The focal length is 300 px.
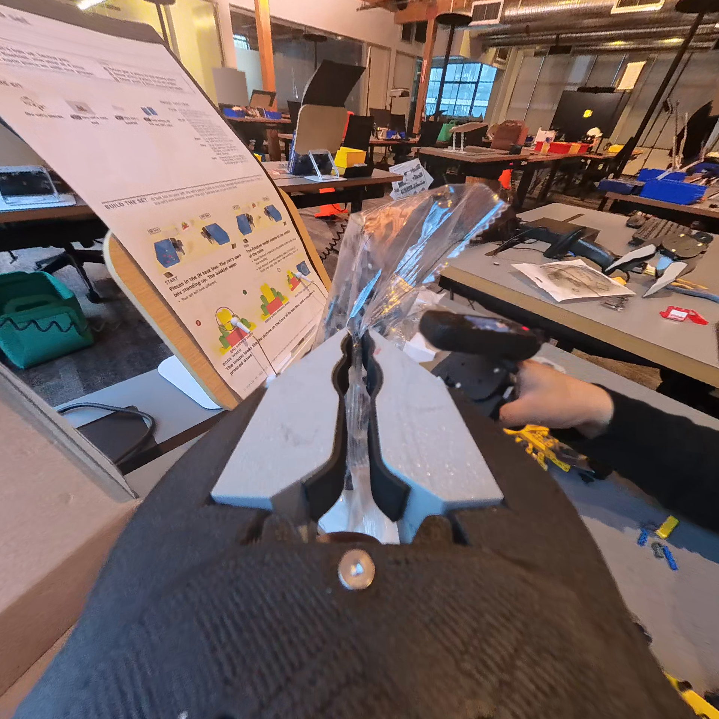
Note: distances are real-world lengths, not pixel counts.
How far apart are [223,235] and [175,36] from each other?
683.9 centimetres

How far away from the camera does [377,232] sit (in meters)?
0.138

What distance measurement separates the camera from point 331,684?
0.039m

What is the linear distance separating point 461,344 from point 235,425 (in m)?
0.223

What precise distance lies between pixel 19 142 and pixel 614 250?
199.9 cm

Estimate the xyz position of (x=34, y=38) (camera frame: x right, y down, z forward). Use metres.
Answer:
(-0.311, -0.307, 0.289)

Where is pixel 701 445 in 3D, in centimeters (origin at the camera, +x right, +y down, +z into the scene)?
(35.3, 8.8, 31.1)

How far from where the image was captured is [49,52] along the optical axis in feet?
0.968

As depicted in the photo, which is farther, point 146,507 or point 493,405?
point 493,405

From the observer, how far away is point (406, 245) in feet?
0.448

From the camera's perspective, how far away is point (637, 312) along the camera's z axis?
24.37 inches

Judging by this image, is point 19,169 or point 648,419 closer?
point 648,419

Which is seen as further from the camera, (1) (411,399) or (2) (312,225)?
(2) (312,225)

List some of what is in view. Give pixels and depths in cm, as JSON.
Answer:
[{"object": "instruction board", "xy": [155, 218], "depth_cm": 31.2}]

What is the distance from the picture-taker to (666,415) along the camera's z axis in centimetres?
31.4

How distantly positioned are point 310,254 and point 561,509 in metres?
0.546

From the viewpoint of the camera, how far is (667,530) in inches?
13.70

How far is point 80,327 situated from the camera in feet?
4.756
